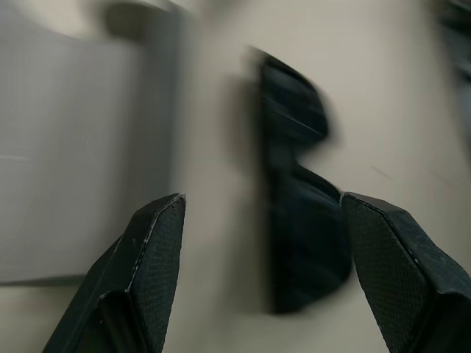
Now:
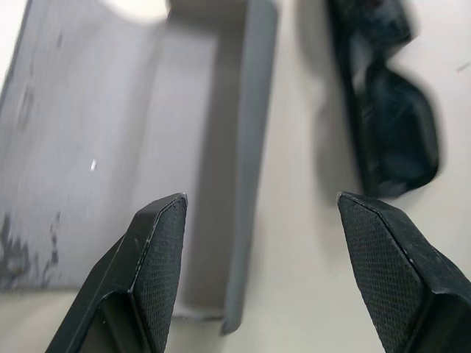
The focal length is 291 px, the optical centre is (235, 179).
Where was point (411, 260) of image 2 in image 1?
on the gripper
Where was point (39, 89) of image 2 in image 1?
out of view
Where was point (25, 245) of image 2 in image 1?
out of view
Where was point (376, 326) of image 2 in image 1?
on the gripper
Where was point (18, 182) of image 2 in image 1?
out of view
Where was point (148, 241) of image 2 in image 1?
on the gripper
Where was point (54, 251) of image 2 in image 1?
out of view
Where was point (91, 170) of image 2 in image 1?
out of view
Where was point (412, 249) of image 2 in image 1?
on the gripper
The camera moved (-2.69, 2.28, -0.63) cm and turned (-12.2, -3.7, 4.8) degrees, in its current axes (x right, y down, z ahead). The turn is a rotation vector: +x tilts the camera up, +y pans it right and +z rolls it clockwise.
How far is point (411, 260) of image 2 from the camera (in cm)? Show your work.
Same point in image 1: it moves with the camera, so can't triangulate
Depth by eye ≈ 6.2 cm
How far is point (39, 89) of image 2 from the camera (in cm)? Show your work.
Same point in image 1: out of view, so can't triangulate
Depth by eye ≈ 14.2 cm
